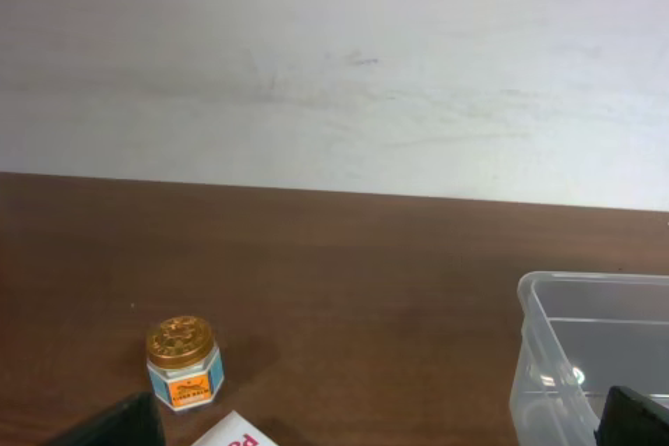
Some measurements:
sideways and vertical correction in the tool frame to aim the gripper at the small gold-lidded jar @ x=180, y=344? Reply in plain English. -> The alignment correction needed for the small gold-lidded jar @ x=180, y=344 in the gripper's frame is 12.4 centimetres left and 9.9 centimetres down.
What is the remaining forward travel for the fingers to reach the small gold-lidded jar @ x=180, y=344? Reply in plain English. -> Depth-wise, along the approach, the small gold-lidded jar @ x=180, y=344 lies in front of the fingers by 15.1 centimetres.
